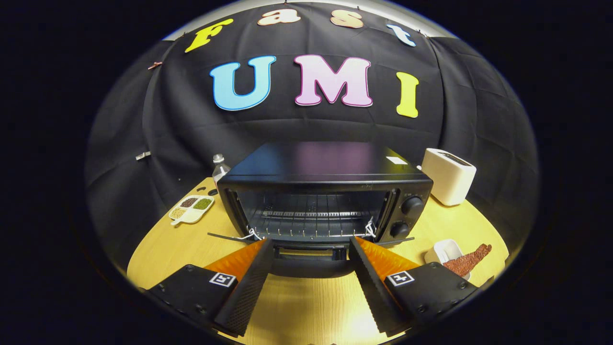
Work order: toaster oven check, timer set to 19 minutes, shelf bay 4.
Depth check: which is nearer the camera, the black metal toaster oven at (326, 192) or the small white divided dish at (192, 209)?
The black metal toaster oven is the nearer one.
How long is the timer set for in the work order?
The timer is set to 19 minutes.
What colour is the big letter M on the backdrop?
Pink.
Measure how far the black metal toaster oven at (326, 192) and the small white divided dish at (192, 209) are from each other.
About 472 millimeters, straight-line.
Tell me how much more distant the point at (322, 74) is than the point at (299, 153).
Estimated 244 millimeters.
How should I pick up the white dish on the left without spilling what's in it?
Keep it level and lift gently.
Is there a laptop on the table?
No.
